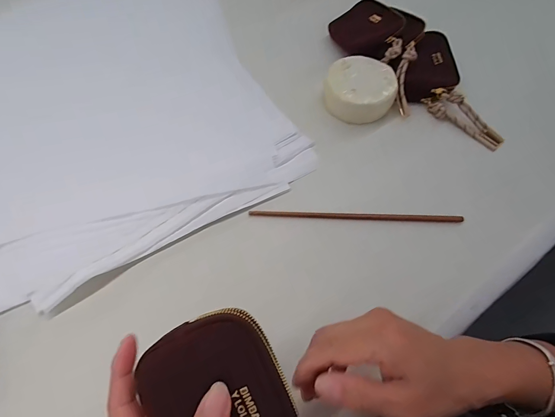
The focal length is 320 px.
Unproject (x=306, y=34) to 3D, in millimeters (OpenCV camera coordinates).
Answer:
(46, -281, 520)

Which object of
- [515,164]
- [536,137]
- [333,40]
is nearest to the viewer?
[333,40]

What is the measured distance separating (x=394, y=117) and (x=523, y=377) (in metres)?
0.332

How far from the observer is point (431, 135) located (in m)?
0.442

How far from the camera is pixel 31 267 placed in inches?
12.84

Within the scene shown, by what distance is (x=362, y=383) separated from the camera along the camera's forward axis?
0.205m

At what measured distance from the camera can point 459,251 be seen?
37.2 centimetres

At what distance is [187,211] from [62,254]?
131mm

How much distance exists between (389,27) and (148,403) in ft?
1.740

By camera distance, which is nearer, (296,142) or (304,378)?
(304,378)

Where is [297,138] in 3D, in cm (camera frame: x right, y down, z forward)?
(2.6, -9.2, 42.3)

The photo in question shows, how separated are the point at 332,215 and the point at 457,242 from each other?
14.6 centimetres

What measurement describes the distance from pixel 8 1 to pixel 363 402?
0.883 meters

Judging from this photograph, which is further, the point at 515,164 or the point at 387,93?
the point at 515,164

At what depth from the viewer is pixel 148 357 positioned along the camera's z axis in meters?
0.203

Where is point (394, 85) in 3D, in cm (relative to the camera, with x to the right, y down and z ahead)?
(15.5, -16.4, 42.6)

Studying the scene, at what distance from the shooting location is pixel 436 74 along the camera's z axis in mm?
454

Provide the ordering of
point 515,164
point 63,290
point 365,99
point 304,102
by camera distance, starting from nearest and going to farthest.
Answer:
point 63,290
point 365,99
point 304,102
point 515,164

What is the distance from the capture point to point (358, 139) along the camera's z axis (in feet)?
1.556

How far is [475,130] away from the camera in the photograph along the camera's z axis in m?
0.430

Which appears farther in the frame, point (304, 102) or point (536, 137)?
point (536, 137)

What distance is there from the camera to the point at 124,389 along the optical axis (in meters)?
0.205

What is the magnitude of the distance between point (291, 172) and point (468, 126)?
25.0cm
